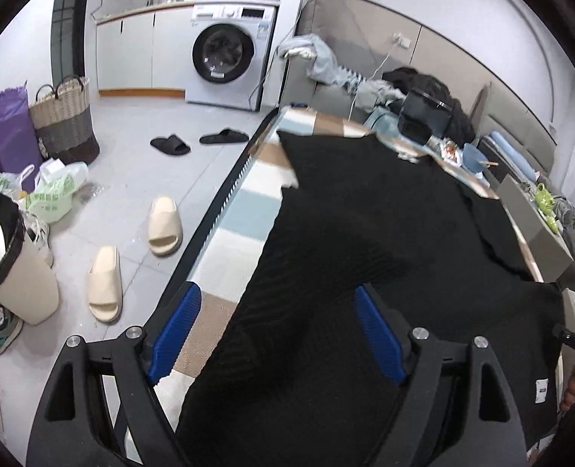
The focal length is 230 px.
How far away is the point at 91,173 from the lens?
1.05 metres

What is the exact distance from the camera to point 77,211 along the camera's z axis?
836 mm

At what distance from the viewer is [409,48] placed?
183.6 centimetres

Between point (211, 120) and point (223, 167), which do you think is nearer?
point (223, 167)

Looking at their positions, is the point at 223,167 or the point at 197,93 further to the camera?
the point at 197,93

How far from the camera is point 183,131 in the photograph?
1.57m

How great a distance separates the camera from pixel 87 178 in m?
1.01

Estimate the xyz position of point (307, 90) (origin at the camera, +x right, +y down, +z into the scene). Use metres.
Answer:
(0.162, -1.061, 1.510)

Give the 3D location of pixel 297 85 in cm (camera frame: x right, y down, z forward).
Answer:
(8.9, -109.6, 149.3)

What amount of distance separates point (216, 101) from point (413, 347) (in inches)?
95.43

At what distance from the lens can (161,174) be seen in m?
1.18

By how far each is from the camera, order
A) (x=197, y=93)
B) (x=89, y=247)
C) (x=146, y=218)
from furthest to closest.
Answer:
(x=197, y=93) → (x=146, y=218) → (x=89, y=247)

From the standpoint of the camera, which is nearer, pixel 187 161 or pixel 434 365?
pixel 434 365

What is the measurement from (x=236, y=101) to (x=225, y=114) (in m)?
0.19

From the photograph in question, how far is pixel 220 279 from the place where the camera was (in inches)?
7.55

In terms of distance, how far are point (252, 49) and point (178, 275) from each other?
1830 mm

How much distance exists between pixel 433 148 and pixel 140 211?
1.51 metres

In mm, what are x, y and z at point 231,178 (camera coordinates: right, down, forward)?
(-315, -309, 1270)

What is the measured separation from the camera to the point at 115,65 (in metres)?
1.69

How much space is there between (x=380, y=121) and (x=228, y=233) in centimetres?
142.5

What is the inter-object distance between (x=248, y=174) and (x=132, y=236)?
2.690ft

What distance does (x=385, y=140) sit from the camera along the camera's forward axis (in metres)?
0.53

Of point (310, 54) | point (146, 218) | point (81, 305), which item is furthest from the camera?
point (310, 54)
